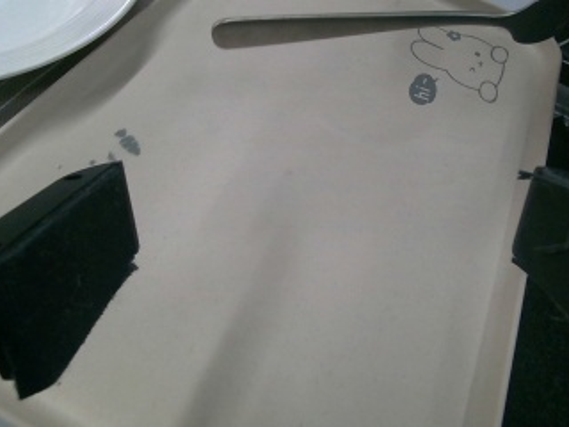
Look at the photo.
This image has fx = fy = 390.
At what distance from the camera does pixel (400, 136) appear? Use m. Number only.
0.237
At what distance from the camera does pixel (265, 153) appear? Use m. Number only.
0.218
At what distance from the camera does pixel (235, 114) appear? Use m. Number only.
0.229
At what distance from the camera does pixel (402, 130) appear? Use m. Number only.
0.239
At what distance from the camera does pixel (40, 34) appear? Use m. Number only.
0.233
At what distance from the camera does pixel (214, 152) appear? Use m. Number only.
0.214
